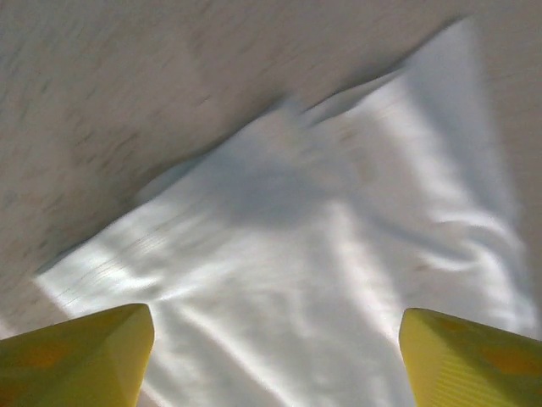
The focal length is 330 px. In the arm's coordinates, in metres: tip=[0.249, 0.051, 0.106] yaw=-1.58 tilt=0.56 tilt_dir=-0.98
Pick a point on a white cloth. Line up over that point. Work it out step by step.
White cloth: at (277, 264)
Going straight down, the gripper lands at: (191, 238)
Error right in the image ≈ 0.053 m
Error up in the image ≈ -0.024 m
Image right, in the arm's axes = (cos(yaw), sin(yaw)) = (cos(-1.58), sin(-1.58)) = (-0.009, -1.000)
Image up, in the arm's axes = (-sin(yaw), cos(yaw)) = (1.000, -0.009)
Move = error right × image right + error up × image up = 0.053 × (-0.009, -1.000) + (-0.024) × (1.000, -0.009) = (-0.024, -0.053) m
Target = tip + move = (0.249, 0.051) + (-0.024, -0.053) = (0.225, -0.002) m
Length of the move = √((-0.024)² + (-0.053)²) = 0.058 m
Lined up before the move (within 0.02 m)? 0.058 ≥ 0.02, so no
